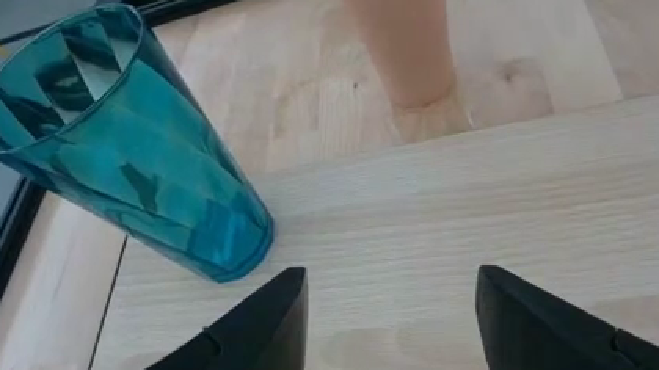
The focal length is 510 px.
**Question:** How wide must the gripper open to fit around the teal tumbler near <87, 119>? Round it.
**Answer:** approximately 3 inches

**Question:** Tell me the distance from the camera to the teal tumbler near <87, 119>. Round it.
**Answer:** approximately 8 inches

